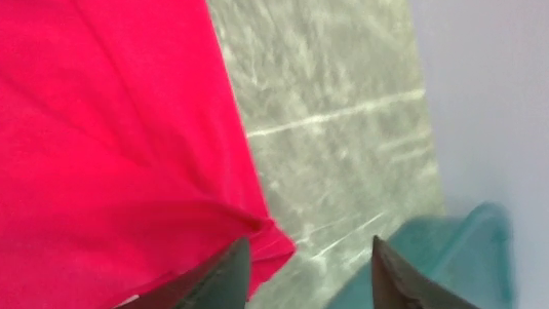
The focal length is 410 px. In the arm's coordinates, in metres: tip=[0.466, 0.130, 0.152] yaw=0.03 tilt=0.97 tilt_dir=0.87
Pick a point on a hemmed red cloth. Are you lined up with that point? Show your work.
Hemmed red cloth: pixel (122, 179)
Spot straight below the gripper: (169, 197)
Gap right in the picture ≈ -0.025 m
Gap up in the picture ≈ 0.014 m
Picture right, in the arm's axes = (cos(yaw), sin(yaw)) = (cos(0.03), sin(0.03)) = (1.000, 0.030)
Picture up, in the arm's axes = (-sin(yaw), cos(yaw)) = (-0.030, 1.000)
Move = gap right × picture right + gap up × picture up = -0.025 × (1.000, 0.030) + 0.014 × (-0.030, 1.000) = (-0.025, 0.013) m
Goal = tip + move = (0.466, 0.130) + (-0.025, 0.013) = (0.441, 0.143) m
Length of the move = √((-0.025)² + 0.013²) = 0.028 m
Lined up (within 0.02 m)? 0.028 ≥ 0.02, so no
